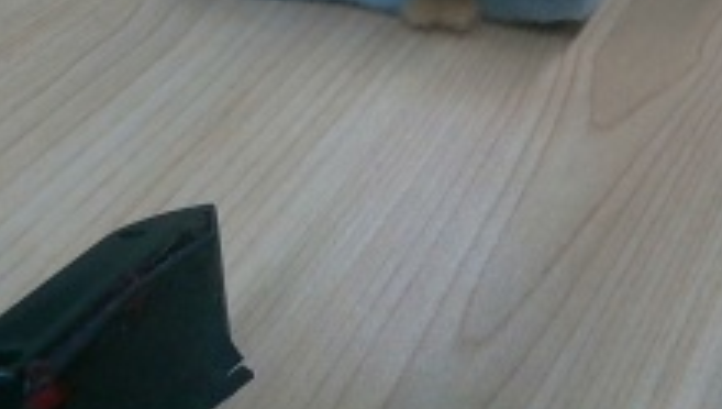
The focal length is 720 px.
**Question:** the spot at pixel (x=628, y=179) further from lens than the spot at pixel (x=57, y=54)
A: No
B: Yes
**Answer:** A: No

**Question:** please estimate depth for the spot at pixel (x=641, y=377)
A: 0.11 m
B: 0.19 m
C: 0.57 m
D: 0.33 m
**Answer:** A: 0.11 m

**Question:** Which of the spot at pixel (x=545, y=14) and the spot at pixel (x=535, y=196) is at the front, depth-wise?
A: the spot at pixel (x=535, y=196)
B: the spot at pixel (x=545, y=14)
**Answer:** A: the spot at pixel (x=535, y=196)

